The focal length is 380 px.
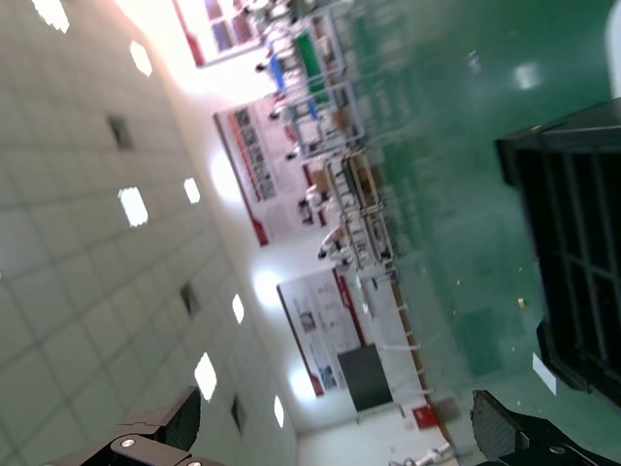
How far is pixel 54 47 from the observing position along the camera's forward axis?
4620 millimetres

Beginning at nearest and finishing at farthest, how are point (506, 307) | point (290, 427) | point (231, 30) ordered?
point (506, 307), point (231, 30), point (290, 427)

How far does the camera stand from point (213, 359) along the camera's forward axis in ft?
19.351

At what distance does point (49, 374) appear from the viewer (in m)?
3.180

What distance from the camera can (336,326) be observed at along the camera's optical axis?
773.2 centimetres

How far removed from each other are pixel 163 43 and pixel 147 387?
5974mm

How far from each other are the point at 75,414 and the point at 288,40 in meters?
5.525

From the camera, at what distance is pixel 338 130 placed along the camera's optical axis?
20.192ft

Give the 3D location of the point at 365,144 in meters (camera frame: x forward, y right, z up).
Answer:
(6.049, 0.838, 1.453)

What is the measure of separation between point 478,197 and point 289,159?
475.3 centimetres

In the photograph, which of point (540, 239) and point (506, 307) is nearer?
point (540, 239)

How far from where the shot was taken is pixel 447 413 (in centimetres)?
624.1

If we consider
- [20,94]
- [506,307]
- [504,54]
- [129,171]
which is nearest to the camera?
[504,54]

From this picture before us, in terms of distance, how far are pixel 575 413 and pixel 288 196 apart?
571.3 centimetres

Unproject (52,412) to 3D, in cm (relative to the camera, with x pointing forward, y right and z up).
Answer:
(309.5, -213.8, -145.4)

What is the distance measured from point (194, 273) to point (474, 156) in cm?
487.3

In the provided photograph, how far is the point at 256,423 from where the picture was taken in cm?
656.0

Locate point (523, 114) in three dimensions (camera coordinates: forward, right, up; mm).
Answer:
(1906, 1067, 615)

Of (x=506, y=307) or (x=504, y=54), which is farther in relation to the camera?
(x=506, y=307)

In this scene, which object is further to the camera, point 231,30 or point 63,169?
point 231,30

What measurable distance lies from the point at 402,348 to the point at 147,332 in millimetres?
4753

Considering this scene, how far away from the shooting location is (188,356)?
525.2cm

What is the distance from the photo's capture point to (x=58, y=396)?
10.462ft
